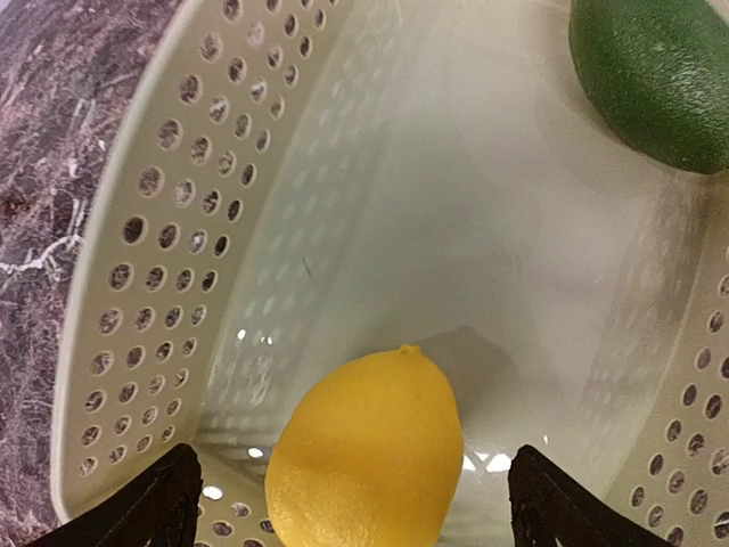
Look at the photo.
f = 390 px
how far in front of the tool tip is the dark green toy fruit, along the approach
4.6 cm
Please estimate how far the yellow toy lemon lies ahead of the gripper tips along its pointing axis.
0.9 cm
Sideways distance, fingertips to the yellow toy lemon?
0.3 cm to the right
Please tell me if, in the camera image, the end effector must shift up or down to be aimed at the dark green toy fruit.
up
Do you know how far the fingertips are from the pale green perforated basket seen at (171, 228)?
9.2 cm
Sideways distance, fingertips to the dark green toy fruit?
9.7 cm to the right
